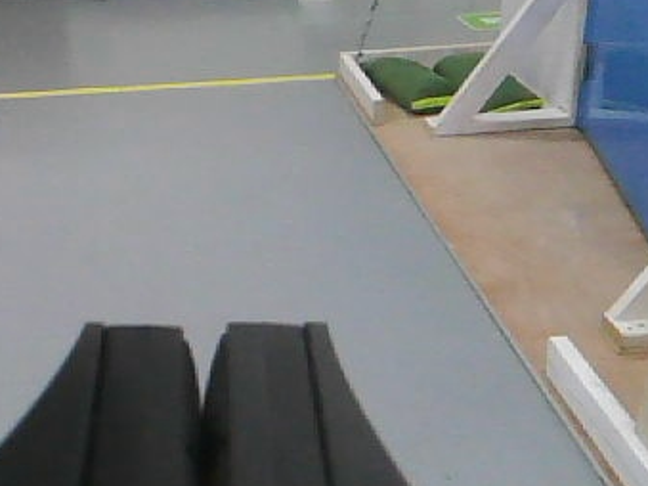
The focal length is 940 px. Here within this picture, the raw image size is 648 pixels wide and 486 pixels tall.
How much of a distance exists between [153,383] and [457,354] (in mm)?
1690

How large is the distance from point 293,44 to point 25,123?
1.20 meters

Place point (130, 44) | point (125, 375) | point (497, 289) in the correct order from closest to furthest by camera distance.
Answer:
point (125, 375) → point (497, 289) → point (130, 44)

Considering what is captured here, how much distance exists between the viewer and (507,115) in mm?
2756

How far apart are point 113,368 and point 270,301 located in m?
1.82

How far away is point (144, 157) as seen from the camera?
102.16 inches

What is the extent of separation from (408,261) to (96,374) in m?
1.98

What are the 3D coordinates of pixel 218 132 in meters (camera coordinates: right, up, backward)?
(-0.309, 0.323, -2.762)

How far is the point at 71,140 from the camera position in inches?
107.14

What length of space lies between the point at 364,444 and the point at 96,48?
12.205ft

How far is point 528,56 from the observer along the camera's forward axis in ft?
9.86

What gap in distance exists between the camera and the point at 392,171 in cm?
250.6

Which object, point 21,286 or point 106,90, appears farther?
point 106,90

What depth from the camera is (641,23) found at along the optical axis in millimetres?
2164

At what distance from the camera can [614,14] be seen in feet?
7.81

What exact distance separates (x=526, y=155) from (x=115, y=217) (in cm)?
109.1

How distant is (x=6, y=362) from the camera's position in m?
1.71

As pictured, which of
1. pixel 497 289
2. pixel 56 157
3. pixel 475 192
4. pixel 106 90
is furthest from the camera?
pixel 106 90

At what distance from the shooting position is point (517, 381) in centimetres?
169.9

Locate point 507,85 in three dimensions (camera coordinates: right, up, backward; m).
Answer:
(0.549, 0.477, -2.905)

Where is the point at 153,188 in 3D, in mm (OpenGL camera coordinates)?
(-440, 138, -2418)

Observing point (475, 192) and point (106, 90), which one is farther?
point (106, 90)

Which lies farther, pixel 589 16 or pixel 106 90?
pixel 106 90
